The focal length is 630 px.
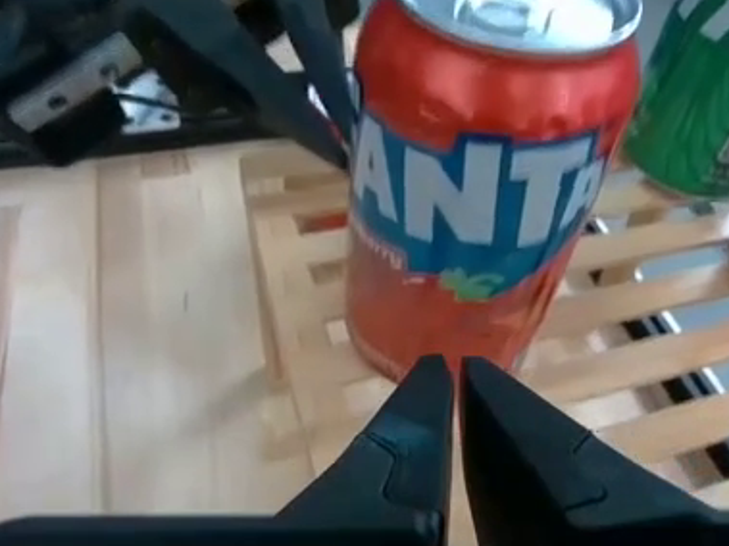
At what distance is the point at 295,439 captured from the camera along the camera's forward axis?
0.37 metres

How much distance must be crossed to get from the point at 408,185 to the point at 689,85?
15.9 centimetres

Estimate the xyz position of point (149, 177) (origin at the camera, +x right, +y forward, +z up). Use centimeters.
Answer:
(-17.4, 52.1, 7.7)

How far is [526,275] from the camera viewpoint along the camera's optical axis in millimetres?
165

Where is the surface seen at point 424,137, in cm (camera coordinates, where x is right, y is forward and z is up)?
(1.3, 13.6, 2.9)

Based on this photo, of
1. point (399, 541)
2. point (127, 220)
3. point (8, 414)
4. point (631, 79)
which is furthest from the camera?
point (127, 220)

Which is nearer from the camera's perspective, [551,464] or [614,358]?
[551,464]

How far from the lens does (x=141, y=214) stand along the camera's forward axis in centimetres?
49.1

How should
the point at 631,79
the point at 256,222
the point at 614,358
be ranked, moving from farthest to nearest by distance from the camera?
the point at 256,222 → the point at 614,358 → the point at 631,79

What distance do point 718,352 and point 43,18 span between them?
254 millimetres

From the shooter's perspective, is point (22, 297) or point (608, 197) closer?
point (608, 197)

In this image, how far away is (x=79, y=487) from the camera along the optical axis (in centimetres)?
34.9

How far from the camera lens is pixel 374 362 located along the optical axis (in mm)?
207

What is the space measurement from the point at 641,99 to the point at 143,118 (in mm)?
411

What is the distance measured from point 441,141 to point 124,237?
0.39 metres

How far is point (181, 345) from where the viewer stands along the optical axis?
0.41 metres

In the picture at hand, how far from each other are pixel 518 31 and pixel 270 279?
13.7 centimetres

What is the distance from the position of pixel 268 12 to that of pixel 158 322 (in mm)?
256

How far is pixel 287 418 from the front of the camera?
0.38m

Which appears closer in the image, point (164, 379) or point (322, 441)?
point (322, 441)

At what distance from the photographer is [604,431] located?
19.6cm

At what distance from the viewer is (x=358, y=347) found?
8.29 inches

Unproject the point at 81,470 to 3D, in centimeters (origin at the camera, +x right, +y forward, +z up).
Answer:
(-15.7, 35.6, -11.0)
